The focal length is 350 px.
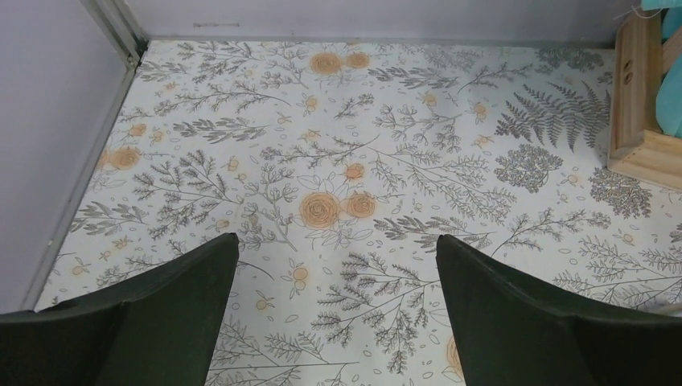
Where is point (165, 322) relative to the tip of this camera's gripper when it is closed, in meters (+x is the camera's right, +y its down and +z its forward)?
(-0.044, 0.014, -0.061)

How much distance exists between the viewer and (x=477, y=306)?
0.345 ft

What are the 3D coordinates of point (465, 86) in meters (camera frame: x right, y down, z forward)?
(0.147, -0.132, 0.413)

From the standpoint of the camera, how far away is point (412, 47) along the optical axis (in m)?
0.446

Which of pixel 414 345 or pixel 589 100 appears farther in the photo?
pixel 589 100

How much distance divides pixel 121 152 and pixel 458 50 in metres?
0.423

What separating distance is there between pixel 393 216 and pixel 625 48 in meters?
0.345

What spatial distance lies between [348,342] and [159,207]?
22.7 cm

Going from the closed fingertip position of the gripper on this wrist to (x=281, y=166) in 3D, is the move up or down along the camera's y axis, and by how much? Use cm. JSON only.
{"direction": "up", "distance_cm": 5.1}

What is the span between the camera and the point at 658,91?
0.333 m

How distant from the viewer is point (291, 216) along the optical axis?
0.339 metres

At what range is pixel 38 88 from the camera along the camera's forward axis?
13.82 inches

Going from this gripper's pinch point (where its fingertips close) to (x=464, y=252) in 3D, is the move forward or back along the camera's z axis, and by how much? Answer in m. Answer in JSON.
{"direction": "back", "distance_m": 0.031}

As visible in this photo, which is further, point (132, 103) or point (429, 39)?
point (429, 39)

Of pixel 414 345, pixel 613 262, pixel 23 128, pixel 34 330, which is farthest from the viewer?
pixel 23 128

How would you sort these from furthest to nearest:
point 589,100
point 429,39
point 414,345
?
point 429,39 → point 589,100 → point 414,345

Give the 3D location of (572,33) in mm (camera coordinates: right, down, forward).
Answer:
(295, -210, 439)

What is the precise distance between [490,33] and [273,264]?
0.396m

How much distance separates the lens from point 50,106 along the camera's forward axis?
36.5 cm

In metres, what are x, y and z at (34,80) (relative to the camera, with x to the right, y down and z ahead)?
(-0.313, -0.117, 0.347)

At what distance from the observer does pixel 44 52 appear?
35.8 centimetres

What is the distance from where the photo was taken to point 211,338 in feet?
0.395

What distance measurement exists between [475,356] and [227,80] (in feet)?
1.363

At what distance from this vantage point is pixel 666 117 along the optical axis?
29.9 cm

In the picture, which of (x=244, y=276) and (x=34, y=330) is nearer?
(x=34, y=330)

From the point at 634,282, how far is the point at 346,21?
423 mm

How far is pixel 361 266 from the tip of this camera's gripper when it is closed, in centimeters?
17.3
